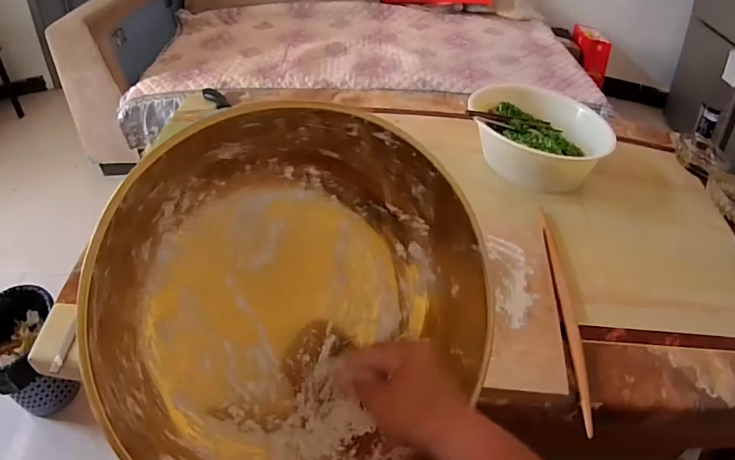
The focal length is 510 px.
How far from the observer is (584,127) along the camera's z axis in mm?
997

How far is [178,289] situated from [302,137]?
14.9 centimetres

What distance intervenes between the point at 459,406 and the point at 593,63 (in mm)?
2335

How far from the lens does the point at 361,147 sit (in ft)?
1.335

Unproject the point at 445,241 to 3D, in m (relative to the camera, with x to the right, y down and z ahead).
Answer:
(0.066, 0.008, 0.430)

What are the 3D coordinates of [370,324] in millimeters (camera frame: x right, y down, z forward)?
(3, 84, 454)

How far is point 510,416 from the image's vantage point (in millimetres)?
653

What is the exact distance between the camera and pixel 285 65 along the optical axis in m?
1.619

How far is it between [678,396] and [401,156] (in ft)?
1.890

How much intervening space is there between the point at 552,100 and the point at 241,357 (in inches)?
36.84

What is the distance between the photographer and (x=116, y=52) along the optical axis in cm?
155.7

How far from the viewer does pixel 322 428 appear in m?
0.417

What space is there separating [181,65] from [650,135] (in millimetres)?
1479

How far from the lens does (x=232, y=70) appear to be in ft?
5.253

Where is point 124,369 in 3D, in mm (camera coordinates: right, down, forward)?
(-174, 96, 327)

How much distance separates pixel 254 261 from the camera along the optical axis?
0.401 m

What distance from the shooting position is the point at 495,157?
1036 mm
